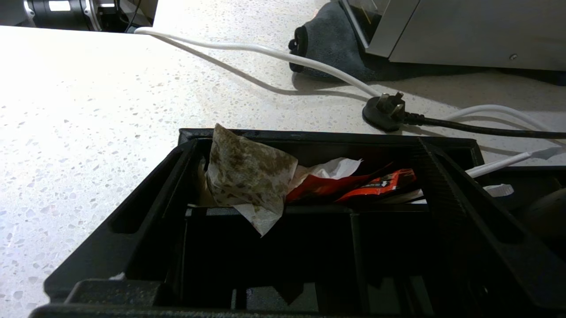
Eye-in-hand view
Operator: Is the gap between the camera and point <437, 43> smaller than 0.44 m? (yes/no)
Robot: yes
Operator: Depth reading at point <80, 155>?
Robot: 0.216 m
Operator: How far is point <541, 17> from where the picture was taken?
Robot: 0.278 m
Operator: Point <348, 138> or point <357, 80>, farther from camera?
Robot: point <357, 80>
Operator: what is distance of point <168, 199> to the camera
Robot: 0.090 m
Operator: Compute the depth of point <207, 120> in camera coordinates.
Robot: 0.250 m
